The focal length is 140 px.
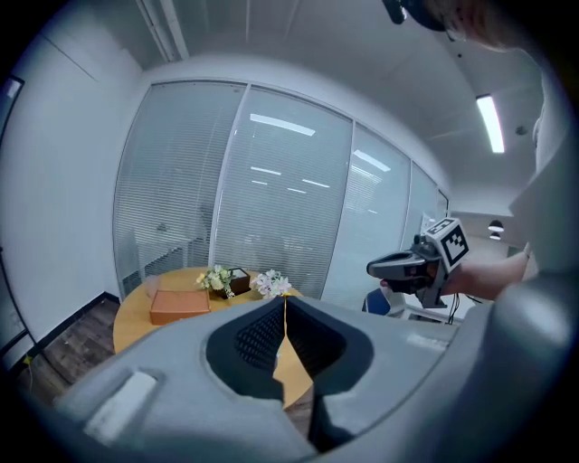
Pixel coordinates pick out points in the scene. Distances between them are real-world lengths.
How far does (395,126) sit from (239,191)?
2.33 metres

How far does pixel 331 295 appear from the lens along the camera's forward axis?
1.42 m

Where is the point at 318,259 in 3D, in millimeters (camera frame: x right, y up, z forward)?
(306, -294, 1320)

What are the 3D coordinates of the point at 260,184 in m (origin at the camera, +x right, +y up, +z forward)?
(-0.231, 0.378, 1.087)

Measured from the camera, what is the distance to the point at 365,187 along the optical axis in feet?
4.44

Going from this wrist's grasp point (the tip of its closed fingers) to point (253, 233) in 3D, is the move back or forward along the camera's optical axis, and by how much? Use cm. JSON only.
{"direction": "forward", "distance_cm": 101.9}

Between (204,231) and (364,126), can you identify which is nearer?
(204,231)

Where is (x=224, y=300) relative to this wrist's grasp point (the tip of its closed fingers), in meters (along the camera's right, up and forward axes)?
(-0.354, -0.337, 0.550)

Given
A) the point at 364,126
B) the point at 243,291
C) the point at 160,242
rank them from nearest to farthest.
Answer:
1. the point at 243,291
2. the point at 160,242
3. the point at 364,126

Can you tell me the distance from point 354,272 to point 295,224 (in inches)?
36.36

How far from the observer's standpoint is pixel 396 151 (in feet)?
4.73

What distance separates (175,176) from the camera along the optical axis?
90.7cm

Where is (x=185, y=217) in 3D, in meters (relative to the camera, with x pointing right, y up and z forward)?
(-0.845, 0.100, 0.976)

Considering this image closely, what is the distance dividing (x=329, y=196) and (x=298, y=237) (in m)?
0.49

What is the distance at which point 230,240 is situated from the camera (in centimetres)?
108.7

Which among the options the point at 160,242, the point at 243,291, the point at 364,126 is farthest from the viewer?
the point at 364,126

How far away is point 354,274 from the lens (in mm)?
1464

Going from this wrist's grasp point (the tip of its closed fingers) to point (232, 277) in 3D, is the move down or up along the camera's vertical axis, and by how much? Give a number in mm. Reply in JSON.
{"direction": "down", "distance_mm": 214}

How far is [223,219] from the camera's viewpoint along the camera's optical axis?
1.05 meters

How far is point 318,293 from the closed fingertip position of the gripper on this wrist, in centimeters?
146.1

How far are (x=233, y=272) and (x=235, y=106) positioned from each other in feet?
4.56

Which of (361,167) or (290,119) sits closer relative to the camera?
(290,119)

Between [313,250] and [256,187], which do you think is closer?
[256,187]

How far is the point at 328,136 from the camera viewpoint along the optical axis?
3.849 ft

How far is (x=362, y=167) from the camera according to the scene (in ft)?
4.32

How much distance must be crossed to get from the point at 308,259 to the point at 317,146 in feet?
3.58

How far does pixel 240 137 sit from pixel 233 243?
2.976 ft
